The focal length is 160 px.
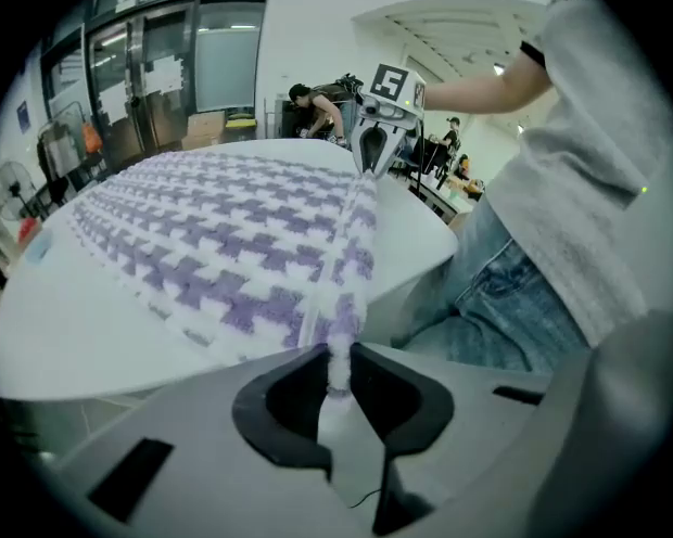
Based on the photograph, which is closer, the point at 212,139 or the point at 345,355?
the point at 345,355

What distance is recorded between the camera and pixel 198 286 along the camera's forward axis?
12.5 cm

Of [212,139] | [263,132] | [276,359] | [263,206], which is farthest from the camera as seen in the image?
[263,132]

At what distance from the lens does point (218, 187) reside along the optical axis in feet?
0.669

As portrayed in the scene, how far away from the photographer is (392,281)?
171 millimetres

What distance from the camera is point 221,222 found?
160 millimetres

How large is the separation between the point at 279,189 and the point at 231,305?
0.584ft

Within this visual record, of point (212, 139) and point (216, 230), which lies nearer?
point (216, 230)

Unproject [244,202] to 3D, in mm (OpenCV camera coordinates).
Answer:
(-118, -85, 188)

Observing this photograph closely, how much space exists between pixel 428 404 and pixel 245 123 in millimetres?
3771

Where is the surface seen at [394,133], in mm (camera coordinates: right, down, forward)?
(93, -219, 212)

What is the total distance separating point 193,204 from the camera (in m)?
0.169

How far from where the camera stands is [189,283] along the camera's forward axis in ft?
0.409

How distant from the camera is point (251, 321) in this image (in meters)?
0.122

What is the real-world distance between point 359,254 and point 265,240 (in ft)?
0.311

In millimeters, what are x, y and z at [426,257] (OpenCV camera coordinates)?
(122, -15, 208)

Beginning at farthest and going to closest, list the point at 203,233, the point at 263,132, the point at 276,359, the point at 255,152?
1. the point at 263,132
2. the point at 255,152
3. the point at 203,233
4. the point at 276,359

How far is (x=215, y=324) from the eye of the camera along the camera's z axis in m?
0.116

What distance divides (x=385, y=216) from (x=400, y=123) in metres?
0.158

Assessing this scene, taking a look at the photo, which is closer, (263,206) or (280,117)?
(263,206)

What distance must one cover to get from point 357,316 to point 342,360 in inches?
1.30

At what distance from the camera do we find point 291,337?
0.120 m

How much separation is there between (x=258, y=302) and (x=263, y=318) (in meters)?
0.014
